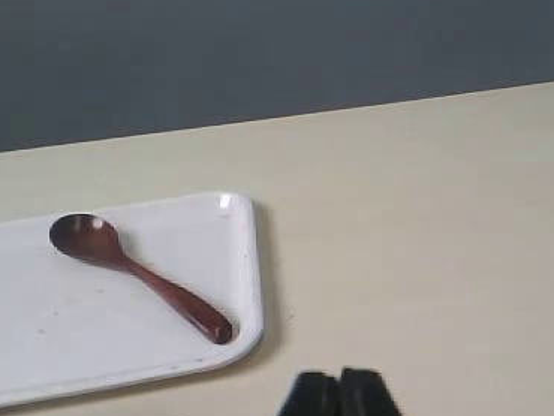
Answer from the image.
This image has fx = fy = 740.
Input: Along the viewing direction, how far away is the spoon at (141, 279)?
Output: 0.476 m
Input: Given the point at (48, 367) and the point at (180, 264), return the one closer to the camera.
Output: the point at (48, 367)
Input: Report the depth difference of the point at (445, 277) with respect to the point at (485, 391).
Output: 0.084 m
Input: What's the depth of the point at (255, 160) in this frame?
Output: 0.612 m
